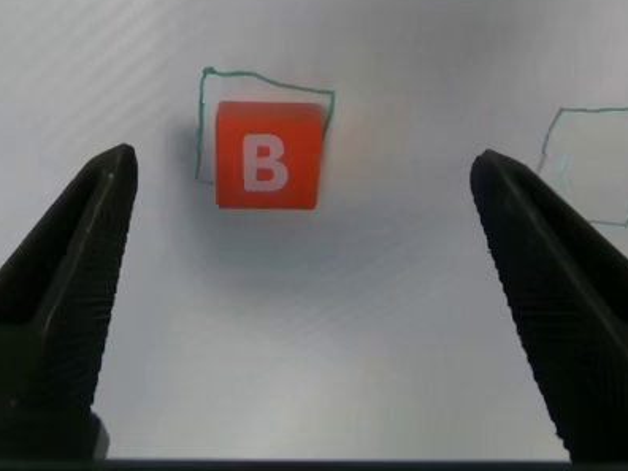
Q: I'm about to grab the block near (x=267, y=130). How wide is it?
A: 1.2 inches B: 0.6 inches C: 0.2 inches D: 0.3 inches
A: A: 1.2 inches
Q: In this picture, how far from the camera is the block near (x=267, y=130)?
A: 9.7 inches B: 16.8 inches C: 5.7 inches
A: C: 5.7 inches
